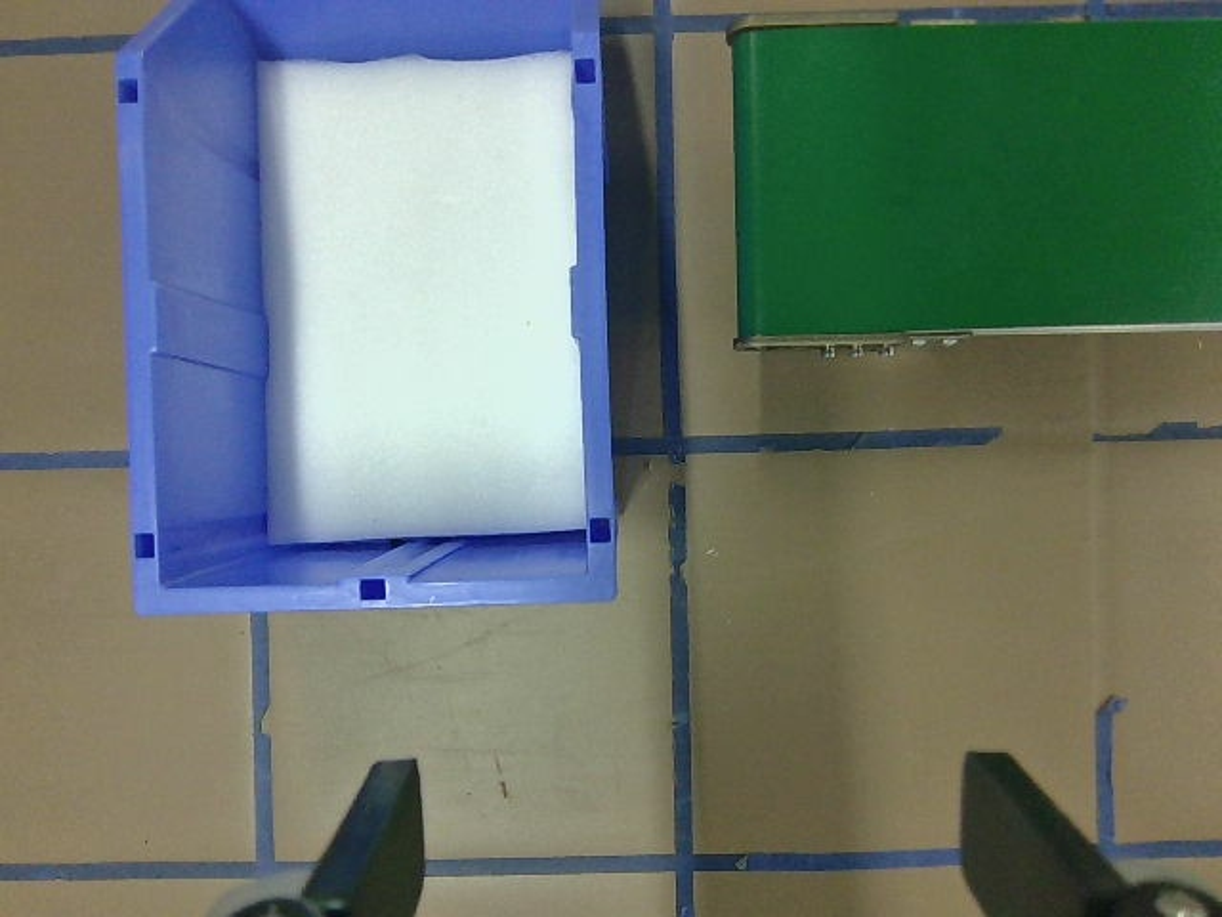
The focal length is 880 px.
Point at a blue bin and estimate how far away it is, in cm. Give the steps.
Location: (188, 123)
Edge pixels: (126, 309), (603, 293)
Apparent span = √((603 − 126)² + (309 − 293)²) = 477 px
Physical span ≈ 20.1 cm
Distance = focal length × physical span / apparent span = 880 × 20.1 / 477 = 37.1 cm
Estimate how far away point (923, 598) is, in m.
0.50
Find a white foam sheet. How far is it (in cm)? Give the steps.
Location: (417, 180)
Edge pixels: (413, 58), (427, 536)
Apparent span = √((427 − 413)² + (536 − 58)²) = 478 px
Physical span ≈ 25.3 cm
Distance = focal length × physical span / apparent span = 880 × 25.3 / 478 = 46.6 cm
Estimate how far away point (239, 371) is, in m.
0.44
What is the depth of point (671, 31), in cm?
50.0
